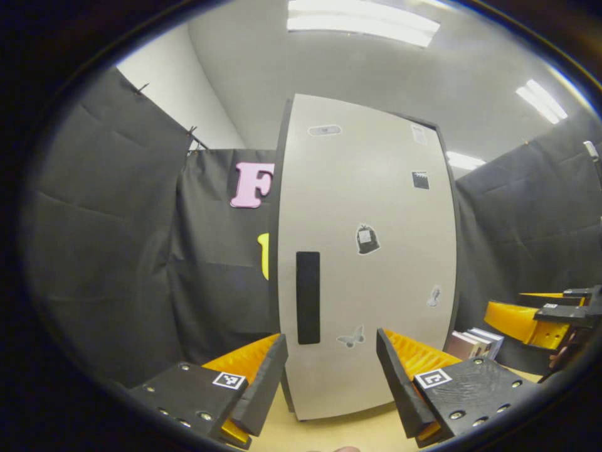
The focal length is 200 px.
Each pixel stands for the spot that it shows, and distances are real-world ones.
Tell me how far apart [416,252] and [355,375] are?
30.8 cm

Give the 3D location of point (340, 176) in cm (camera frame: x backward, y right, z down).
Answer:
(-36.1, 7.3, -10.7)

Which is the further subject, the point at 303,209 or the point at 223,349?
the point at 223,349

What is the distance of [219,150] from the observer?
3.937 ft

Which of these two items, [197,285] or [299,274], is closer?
[299,274]

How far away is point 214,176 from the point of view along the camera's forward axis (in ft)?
3.67

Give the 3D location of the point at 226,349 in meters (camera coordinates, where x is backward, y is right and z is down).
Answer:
(-0.834, -0.425, 0.739)

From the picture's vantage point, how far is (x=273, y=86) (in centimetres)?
175.8

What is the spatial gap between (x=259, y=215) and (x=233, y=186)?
26.5 centimetres

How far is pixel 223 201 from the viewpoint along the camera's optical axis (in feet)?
3.55

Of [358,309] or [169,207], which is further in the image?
[169,207]

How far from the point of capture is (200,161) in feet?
3.71

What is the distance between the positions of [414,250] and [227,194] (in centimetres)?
103.9

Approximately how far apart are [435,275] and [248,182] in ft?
3.56

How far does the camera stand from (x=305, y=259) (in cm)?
32.5

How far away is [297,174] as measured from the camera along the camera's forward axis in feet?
1.18

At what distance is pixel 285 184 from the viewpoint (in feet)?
1.16
